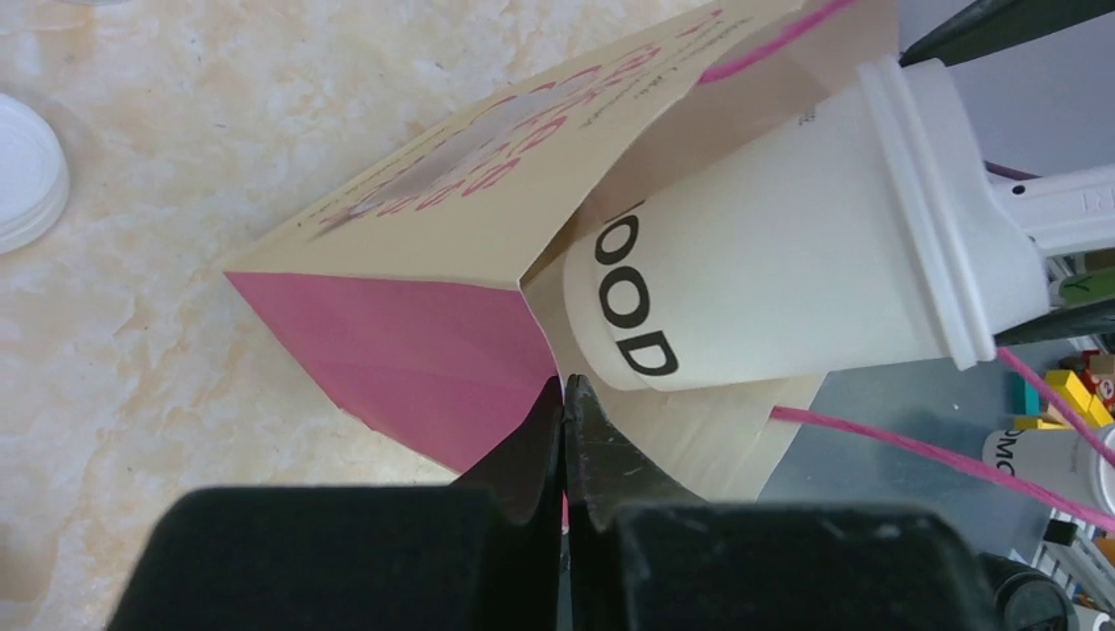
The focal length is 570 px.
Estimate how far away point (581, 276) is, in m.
0.192
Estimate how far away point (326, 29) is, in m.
0.397
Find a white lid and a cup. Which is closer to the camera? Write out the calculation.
White lid: at (33, 161), depth ~ 30.2 cm
Cup: at (830, 257), depth ~ 13.8 cm
Compare the depths: 13.8 < 30.2
Closer to the camera: cup
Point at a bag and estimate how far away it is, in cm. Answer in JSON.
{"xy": [400, 285], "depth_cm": 15.2}
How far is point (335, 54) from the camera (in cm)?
39.9
